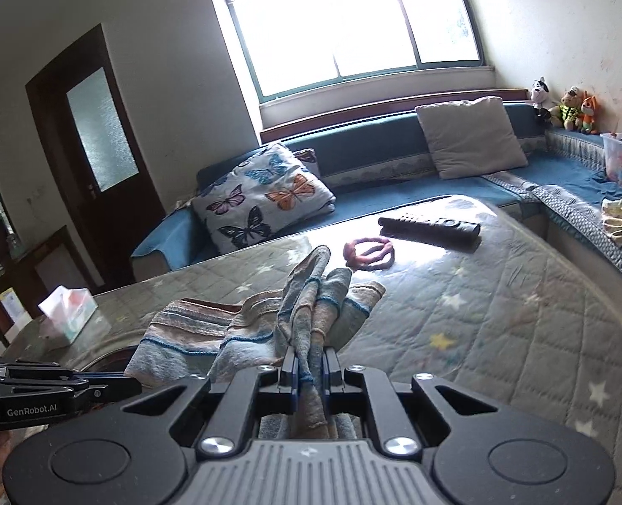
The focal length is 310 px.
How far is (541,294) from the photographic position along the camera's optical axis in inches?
10.51

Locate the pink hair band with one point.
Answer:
(368,252)

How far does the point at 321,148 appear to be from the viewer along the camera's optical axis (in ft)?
5.78

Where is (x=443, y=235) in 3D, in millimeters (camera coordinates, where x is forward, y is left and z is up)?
(422, -190, 27)

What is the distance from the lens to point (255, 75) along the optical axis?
232.5cm

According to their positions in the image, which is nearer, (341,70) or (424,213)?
(424,213)

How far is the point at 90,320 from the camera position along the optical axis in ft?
1.69

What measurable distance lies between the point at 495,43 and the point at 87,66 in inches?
133.53

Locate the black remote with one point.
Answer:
(428,228)

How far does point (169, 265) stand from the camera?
1.28 meters

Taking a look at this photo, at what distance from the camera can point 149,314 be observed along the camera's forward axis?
0.47m

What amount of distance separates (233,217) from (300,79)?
5.194 feet

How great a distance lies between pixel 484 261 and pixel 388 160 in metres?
1.55

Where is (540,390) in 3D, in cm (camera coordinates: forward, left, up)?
(18.0, -18.3, -10.5)

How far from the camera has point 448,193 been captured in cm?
144.3

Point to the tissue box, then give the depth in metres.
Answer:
(68, 313), 0.465 metres

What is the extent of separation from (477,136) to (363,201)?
0.82m

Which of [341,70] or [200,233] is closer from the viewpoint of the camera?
[200,233]

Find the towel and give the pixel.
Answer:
(304, 306)

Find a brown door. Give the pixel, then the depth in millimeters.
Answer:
[94, 154], 2134 millimeters

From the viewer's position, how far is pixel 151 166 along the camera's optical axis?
190.6 cm

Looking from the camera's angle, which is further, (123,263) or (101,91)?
(123,263)
